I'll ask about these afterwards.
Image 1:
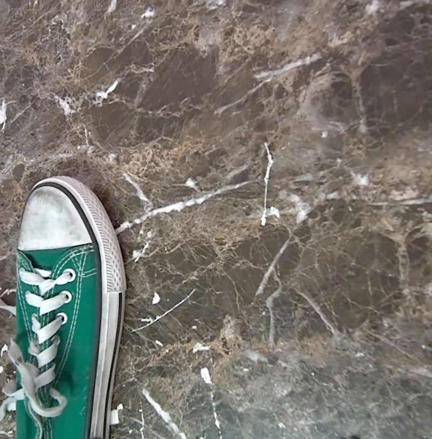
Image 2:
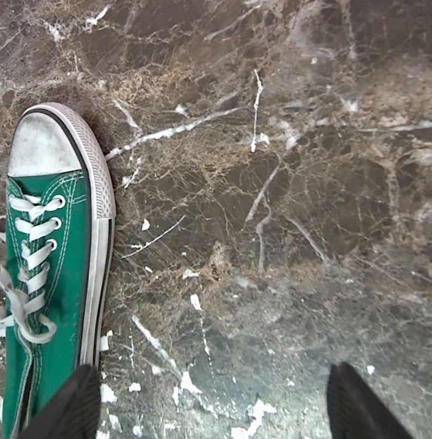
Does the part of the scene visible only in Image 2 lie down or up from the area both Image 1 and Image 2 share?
Down
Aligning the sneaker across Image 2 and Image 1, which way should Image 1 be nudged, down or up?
Up
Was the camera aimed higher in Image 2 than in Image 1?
No
